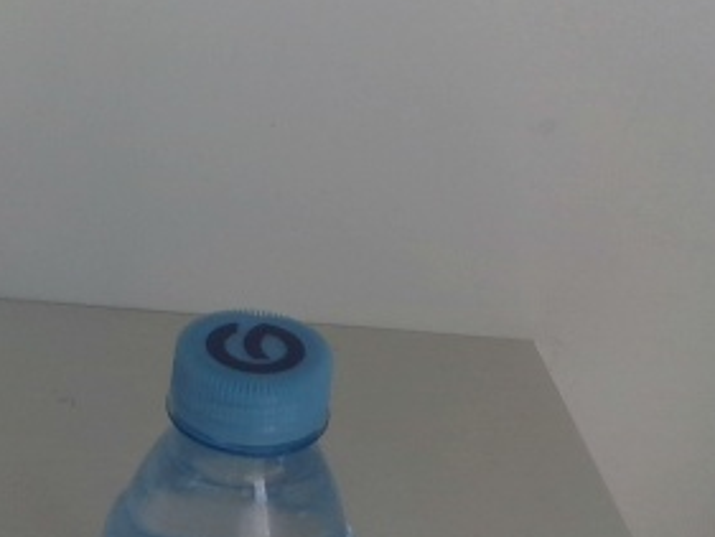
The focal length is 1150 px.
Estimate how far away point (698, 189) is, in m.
0.530
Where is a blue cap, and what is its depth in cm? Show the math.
Location: (248, 400)
Endpoints: (173, 374), (328, 389)
Size in the image = sqrt((328 - 173)^2 + (389 - 374)^2) = 156 px
Actual size: about 2.9 cm
Depth = focal length * actual size / size in the image = 1150 * 2.9 / 156 = 21.4 cm
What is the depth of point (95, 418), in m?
0.481
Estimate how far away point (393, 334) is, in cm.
56.8
